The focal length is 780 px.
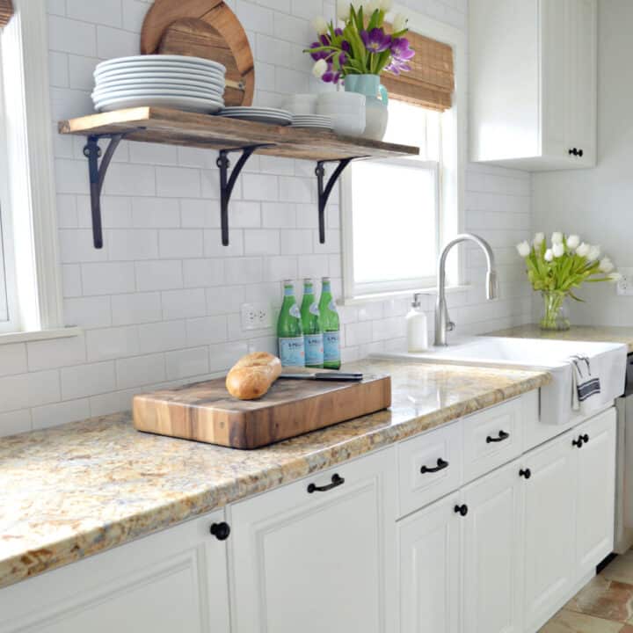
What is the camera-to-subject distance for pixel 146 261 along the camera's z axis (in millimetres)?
2205

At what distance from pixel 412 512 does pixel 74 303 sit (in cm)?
103

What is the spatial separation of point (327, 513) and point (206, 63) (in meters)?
1.10

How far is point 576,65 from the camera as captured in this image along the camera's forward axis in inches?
149

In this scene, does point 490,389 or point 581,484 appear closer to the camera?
point 490,389

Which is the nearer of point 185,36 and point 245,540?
point 245,540

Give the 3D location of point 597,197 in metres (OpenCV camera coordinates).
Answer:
(1.45, -0.62, 4.05)

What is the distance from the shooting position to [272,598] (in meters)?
1.60

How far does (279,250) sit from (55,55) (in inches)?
38.1

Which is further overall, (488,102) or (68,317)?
(488,102)

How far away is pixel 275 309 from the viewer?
262 centimetres

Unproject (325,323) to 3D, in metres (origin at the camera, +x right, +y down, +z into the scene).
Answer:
(0.03, 0.03, 2.69)

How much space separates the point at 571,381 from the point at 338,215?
3.32 ft

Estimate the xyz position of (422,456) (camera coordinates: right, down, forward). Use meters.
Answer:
(0.28, 0.37, 2.06)

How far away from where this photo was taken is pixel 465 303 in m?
3.69

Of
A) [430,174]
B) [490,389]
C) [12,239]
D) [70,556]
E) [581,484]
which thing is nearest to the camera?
[70,556]

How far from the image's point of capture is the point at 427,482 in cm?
209

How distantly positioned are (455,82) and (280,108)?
53.3 inches

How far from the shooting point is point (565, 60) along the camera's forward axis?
145 inches

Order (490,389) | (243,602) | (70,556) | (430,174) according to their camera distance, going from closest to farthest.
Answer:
1. (70,556)
2. (243,602)
3. (490,389)
4. (430,174)

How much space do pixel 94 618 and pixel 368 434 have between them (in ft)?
2.53

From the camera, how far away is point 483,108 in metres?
3.66

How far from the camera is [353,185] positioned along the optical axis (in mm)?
3143
